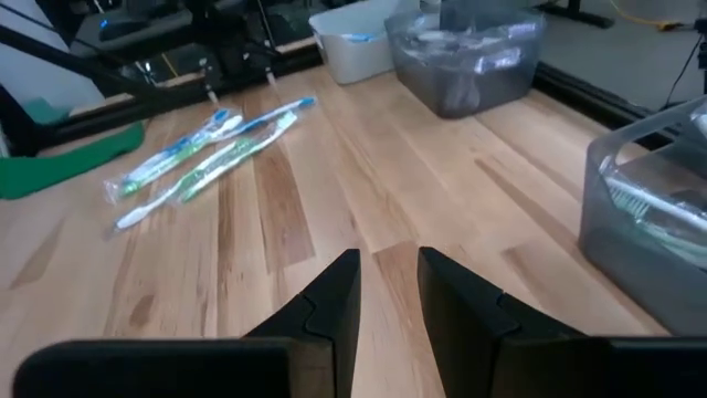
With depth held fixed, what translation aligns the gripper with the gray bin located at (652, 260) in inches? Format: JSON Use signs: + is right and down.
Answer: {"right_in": 6.1, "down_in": 1.9}
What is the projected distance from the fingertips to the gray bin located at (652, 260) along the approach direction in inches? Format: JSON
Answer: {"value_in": 3.3}
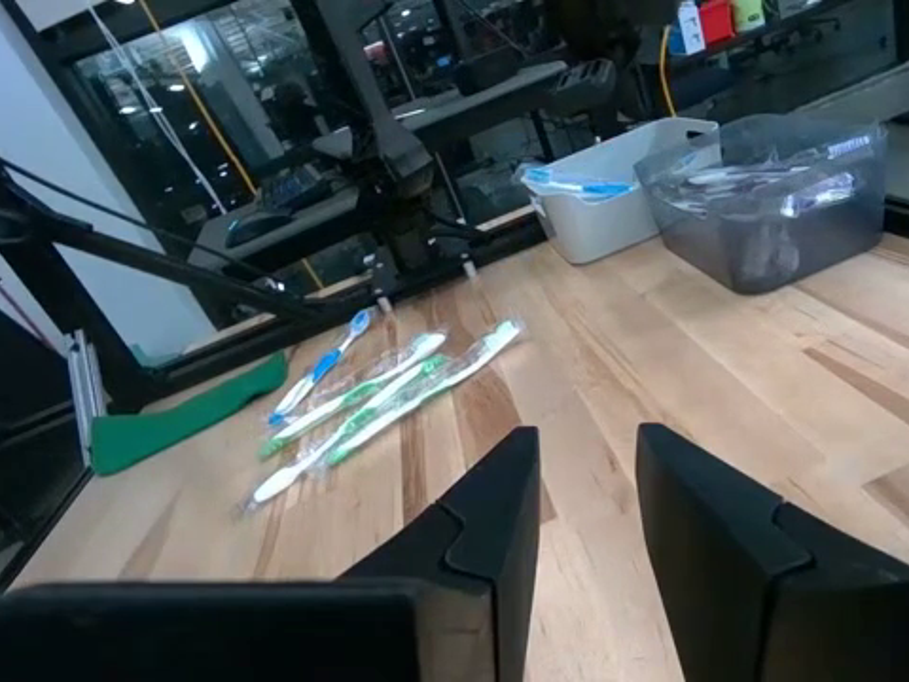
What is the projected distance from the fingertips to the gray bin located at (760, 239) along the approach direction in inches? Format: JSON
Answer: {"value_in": 13.7}
